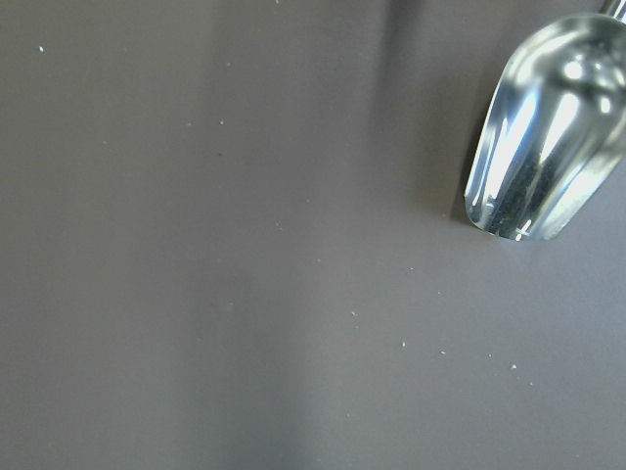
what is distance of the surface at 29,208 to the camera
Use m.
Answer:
0.336 m
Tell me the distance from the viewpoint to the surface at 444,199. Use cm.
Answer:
32.6 cm
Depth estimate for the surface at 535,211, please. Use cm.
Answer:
30.2 cm
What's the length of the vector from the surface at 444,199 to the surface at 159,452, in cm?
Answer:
28.2 cm
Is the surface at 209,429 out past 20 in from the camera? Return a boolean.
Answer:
False
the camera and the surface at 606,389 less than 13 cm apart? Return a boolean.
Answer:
False
